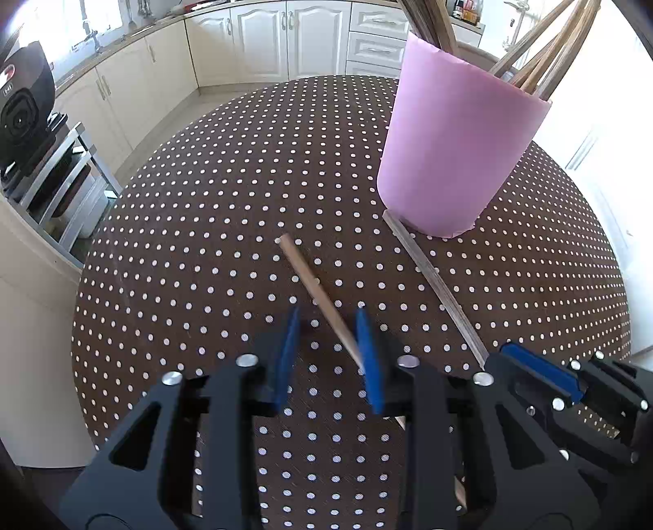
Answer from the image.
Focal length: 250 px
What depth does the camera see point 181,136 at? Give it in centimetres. 19.9
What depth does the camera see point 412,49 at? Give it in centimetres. 7.9
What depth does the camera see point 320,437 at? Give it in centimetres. 9.5
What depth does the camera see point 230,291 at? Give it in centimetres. 12.9
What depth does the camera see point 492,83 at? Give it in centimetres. 6.3
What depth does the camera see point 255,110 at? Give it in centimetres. 21.9
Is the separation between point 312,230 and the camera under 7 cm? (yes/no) No
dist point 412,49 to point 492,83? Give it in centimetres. 3.9
